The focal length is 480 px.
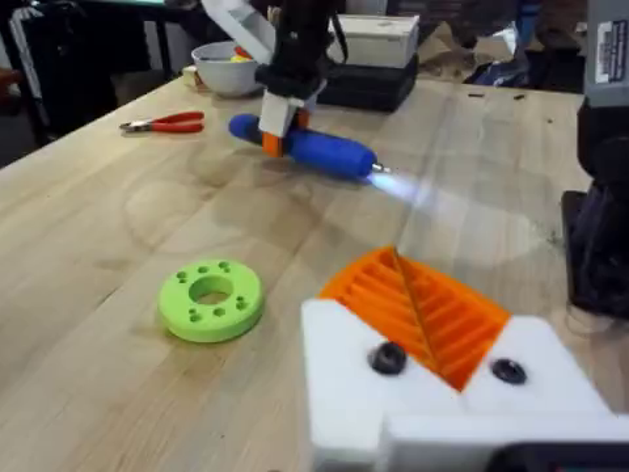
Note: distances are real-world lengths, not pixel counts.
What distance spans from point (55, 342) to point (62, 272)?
0.322 ft

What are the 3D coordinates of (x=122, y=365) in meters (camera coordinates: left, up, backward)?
(0.148, -0.100, -0.358)

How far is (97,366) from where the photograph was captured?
35.7 cm

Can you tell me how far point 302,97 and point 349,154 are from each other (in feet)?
0.287

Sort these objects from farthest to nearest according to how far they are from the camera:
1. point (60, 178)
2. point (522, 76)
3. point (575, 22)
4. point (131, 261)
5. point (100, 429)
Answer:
point (575, 22) → point (522, 76) → point (60, 178) → point (131, 261) → point (100, 429)

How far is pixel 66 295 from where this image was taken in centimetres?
42.3

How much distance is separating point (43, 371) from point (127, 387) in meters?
0.071

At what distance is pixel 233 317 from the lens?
376 millimetres

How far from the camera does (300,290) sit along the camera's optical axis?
0.434m

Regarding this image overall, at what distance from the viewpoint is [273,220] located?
52.8 centimetres

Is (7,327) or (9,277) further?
(9,277)

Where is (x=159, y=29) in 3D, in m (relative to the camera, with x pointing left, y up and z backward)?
(0.984, 1.307, -2.974)

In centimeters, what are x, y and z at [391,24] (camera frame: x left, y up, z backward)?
(-12.6, 34.9, -80.4)

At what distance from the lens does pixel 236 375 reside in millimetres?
353

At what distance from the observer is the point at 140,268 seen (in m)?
0.458

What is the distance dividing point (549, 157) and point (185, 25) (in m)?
1.458

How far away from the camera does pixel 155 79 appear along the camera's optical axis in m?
2.486

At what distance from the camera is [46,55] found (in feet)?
7.271

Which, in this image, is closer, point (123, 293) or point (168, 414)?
point (168, 414)

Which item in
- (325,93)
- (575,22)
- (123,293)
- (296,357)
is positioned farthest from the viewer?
(575,22)

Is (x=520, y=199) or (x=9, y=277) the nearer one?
(x=9, y=277)

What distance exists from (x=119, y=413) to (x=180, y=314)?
0.282 ft

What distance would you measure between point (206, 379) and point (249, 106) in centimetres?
58.3
